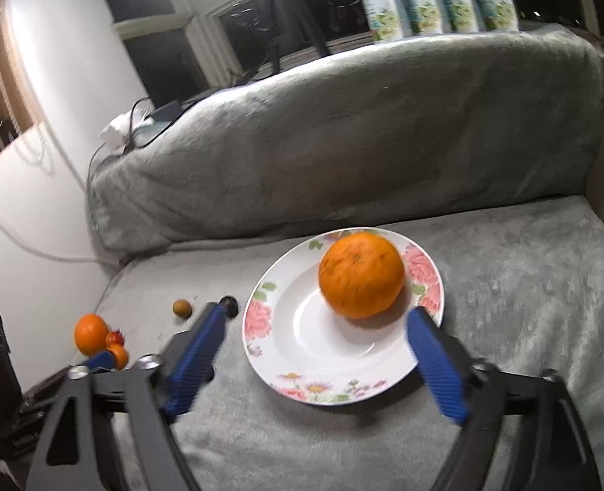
what depth is the large orange at 361,274 at
(1) 43.5 cm
(2) 20.0 cm
Answer: (2)
If I'm looking through this camera, how far away is the floral white plate at 307,346?
(1) 46.5 cm
(2) 23.2 cm
Answer: (2)
Please compare the spot at pixel 323,16 and the spot at pixel 146,316 and say which is nearer to the camera.
(1) the spot at pixel 146,316
(2) the spot at pixel 323,16
Answer: (1)
I want to know how far the spot at pixel 188,125 is from the camera.
(1) 16.9 cm
(2) 28.4 cm
Answer: (2)
From the camera's point of view, which is nearer: the spot at pixel 383,419 or the spot at pixel 191,365?
(1) the spot at pixel 191,365
(2) the spot at pixel 383,419
Answer: (1)
Range to the spot at pixel 180,22?
(1) 133.4 cm
(2) 68.1 cm
Answer: (2)
How far off is the spot at pixel 344,203 from whoever took this picture?
(1) 6.7 cm
(2) 30.5 cm
(3) 11.1 cm
(4) 18.4 cm
Answer: (2)
How far is the spot at pixel 383,419 from the spot at pixel 323,16?
(1) 110.2 cm
(2) 50.7 cm
(3) 10.7 cm
(4) 23.3 cm
Answer: (1)
